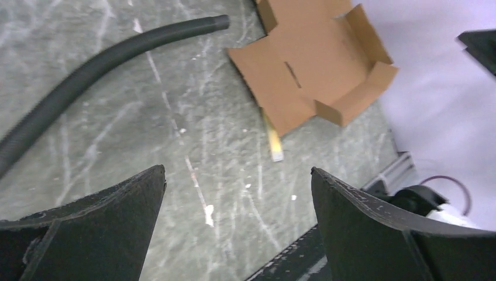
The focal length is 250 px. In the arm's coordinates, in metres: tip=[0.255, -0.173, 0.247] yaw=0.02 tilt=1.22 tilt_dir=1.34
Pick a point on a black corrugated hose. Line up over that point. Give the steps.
Black corrugated hose: pixel (21, 137)
Going straight down, the gripper lands at: (143, 190)
Gap right in the picture ≈ -0.132 m
Gap up in the picture ≈ 0.047 m
Picture right, in the arm's axes = (cos(yaw), sin(yaw)) = (cos(0.02), sin(0.02)) = (1.000, 0.020)
Picture up, in the arm's axes = (-sin(yaw), cos(yaw)) = (-0.020, 1.000)
Move = gap right × picture right + gap up × picture up = -0.132 × (1.000, 0.020) + 0.047 × (-0.020, 1.000) = (-0.133, 0.044) m
Goal = tip + move = (0.255, -0.173) + (-0.133, 0.044) = (0.122, -0.129) m
Length of the move = √((-0.133)² + 0.044²) = 0.140 m
Lined up before the move (within 0.02 m)? 0.140 ≥ 0.02, so no
